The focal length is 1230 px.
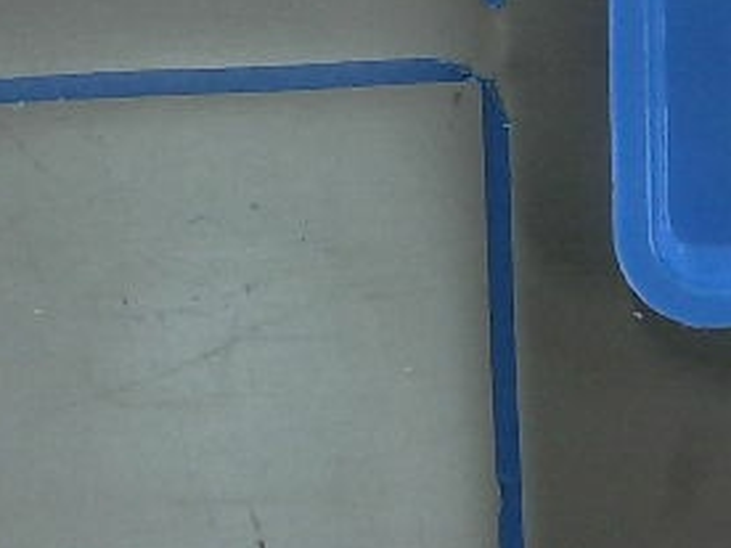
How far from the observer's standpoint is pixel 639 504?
1.689 ft

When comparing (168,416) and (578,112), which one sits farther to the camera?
(168,416)

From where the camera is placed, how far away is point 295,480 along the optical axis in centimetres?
52.5

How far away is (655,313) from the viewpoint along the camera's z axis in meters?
0.494

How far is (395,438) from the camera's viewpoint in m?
0.517

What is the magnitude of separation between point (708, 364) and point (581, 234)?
7.5cm

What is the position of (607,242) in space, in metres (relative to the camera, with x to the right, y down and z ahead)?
(0.098, -0.013, 0.490)

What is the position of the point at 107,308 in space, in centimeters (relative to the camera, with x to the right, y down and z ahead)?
(-10.5, 1.3, 51.3)

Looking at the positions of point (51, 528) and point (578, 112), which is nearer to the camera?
point (578, 112)

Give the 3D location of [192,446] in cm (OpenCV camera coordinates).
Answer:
(-7.1, 7.1, 52.5)

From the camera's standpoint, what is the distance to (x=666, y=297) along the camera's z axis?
0.460m

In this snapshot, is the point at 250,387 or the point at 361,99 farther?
the point at 250,387

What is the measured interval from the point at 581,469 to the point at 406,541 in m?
0.079

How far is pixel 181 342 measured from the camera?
514 mm

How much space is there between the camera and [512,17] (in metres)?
0.472

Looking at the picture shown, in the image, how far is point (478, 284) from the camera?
19.62 inches

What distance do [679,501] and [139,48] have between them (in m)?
0.288

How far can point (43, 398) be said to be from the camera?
0.525 m

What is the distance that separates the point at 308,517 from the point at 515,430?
94 millimetres

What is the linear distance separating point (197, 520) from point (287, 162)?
15.7 centimetres

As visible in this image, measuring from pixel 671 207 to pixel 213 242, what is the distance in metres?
0.185
